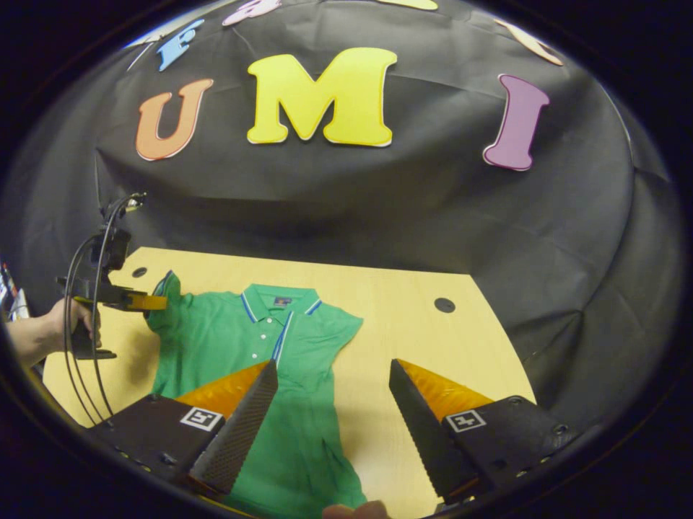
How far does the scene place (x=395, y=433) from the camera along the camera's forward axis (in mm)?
241

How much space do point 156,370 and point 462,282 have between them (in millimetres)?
761

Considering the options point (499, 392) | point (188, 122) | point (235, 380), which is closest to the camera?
point (235, 380)

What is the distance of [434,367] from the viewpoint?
354 millimetres

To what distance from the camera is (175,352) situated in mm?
291

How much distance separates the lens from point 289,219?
0.584m

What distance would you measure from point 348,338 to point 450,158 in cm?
46.9

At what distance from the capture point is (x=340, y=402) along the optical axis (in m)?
0.288

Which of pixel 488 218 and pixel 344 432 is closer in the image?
pixel 344 432

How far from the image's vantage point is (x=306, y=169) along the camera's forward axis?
49.1 cm

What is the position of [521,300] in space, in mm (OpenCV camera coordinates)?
(519, 133, 524)

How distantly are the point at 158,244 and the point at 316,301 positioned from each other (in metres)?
0.705

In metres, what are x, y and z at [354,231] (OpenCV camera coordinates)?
(0.022, -0.081, 0.592)

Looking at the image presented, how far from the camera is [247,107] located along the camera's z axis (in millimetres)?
400

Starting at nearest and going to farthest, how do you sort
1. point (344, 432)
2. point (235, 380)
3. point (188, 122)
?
point (235, 380), point (344, 432), point (188, 122)

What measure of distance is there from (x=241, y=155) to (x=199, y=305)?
0.416 metres

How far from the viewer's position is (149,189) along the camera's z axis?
0.512 metres

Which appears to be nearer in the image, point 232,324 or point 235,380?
point 235,380

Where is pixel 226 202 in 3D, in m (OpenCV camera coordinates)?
(-0.327, -0.181, 0.555)

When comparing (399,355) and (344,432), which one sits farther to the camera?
(399,355)

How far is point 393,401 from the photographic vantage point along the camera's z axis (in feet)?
0.962

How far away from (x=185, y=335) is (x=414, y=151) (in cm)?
62.2

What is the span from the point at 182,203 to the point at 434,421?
2.534 ft
